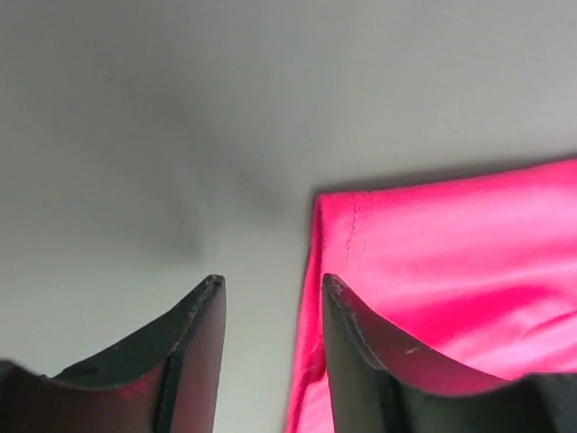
<question>At what distance from the camera does the point at (266, 16) appear (centimetres)? Return JSON.</question>
<answer>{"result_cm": 12.3}</answer>
<question>I'm trying to figure out if the point at (45, 261) or the point at (516, 252) is closer to the camera. Which? Return JSON.</question>
<answer>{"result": "point at (45, 261)"}</answer>
<question>Checking: how far is the point at (337, 212) from my camera right now (centimetres)? Return JSON.</question>
<answer>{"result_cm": 16.9}</answer>
